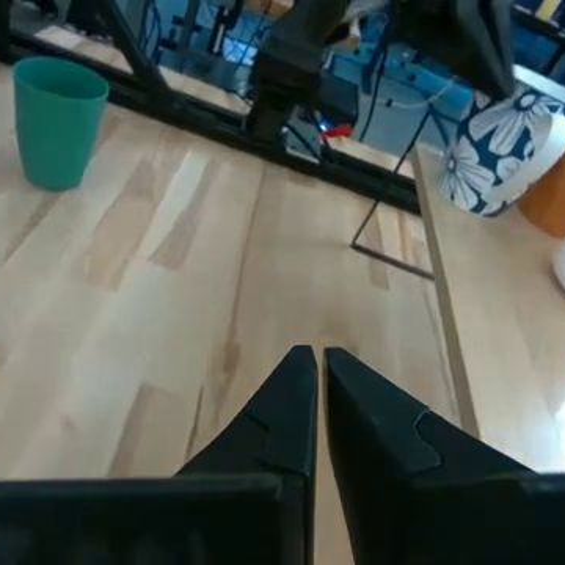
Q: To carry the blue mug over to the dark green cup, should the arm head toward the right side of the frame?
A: No
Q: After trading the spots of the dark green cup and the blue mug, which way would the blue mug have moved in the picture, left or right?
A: Left
